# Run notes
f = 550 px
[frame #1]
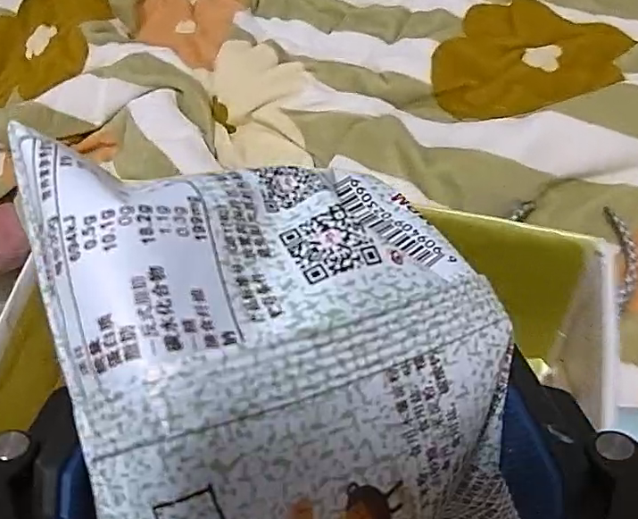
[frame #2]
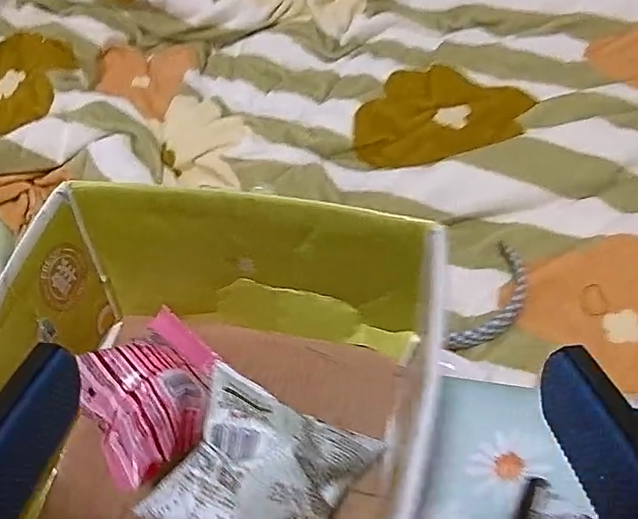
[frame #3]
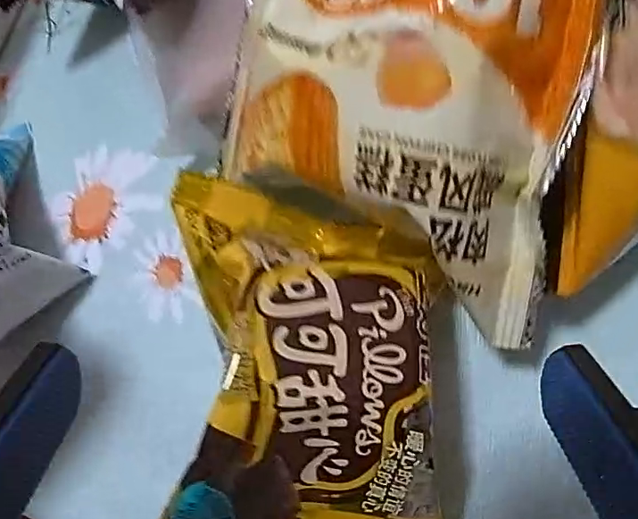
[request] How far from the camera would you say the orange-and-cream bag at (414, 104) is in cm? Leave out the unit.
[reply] 11
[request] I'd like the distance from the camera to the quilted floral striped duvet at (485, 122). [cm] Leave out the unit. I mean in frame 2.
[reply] 73
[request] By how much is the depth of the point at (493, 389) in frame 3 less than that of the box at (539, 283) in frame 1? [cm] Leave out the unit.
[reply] 6
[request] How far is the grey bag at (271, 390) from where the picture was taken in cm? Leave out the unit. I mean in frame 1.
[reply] 7
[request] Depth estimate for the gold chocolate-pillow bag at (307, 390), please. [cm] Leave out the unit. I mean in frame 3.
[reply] 12
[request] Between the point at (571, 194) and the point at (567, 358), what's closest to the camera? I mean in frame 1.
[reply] point at (567, 358)
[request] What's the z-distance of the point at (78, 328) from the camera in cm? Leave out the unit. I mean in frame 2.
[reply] 37
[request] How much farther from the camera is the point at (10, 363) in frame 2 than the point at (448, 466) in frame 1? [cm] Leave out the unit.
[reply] 22
